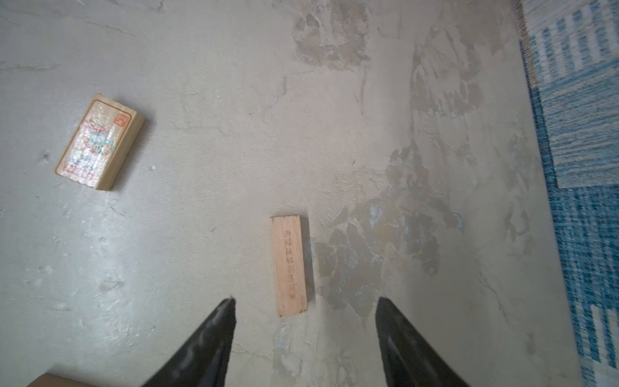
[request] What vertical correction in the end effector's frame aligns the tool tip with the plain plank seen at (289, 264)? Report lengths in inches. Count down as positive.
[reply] 1.7
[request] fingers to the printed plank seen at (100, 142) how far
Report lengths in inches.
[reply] 7.0
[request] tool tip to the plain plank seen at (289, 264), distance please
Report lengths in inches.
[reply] 3.4
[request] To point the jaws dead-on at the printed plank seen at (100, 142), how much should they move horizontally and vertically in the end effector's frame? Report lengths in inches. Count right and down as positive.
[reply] -5.7, -1.8
